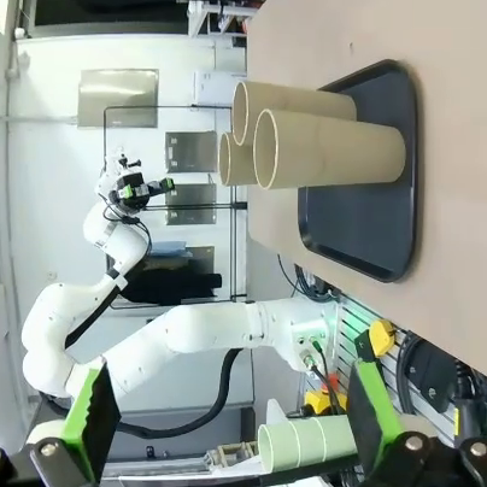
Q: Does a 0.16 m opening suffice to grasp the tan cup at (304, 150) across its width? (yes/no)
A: Yes.
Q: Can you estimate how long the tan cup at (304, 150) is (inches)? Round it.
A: 7 in.
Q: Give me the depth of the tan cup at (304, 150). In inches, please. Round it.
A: 17 in.
